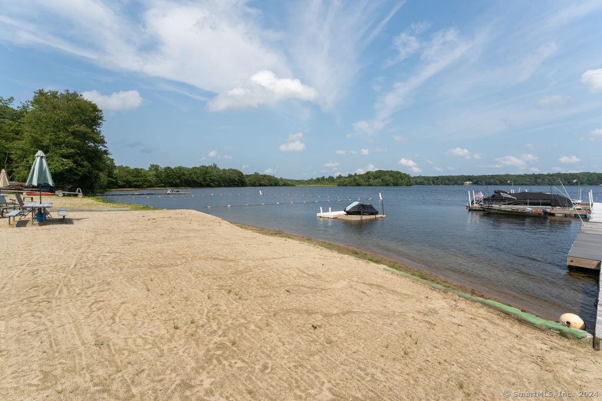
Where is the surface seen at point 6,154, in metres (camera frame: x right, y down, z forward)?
(-45.17, -7.13, 40.62)

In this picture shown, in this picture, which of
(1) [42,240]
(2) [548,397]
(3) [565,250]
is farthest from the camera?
(3) [565,250]

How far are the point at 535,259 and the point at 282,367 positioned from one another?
643 inches

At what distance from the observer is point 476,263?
12891 millimetres

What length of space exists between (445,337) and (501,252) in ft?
46.3

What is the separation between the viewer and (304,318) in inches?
202

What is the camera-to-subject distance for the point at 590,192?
31.4 meters

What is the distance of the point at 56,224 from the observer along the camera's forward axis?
13586mm

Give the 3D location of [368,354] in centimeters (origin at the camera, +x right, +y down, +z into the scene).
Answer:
(106, 240, 413)

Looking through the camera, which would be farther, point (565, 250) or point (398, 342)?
point (565, 250)

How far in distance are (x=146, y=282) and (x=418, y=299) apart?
6688 mm

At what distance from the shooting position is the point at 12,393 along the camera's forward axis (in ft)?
9.59

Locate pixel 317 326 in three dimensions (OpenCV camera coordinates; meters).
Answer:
(0.31, 2.32, 4.86)

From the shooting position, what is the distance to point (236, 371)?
3.57 meters

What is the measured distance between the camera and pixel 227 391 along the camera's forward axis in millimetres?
3207

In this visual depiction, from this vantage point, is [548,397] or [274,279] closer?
[548,397]

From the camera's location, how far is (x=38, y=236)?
10.5 metres

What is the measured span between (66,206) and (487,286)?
3039 cm

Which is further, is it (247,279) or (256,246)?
(256,246)

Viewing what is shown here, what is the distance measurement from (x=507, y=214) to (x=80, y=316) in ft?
150

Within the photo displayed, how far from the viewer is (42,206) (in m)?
12.8

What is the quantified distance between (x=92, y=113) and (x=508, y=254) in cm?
5493

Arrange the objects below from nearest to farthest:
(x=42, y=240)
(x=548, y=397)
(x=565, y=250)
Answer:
(x=548, y=397), (x=42, y=240), (x=565, y=250)
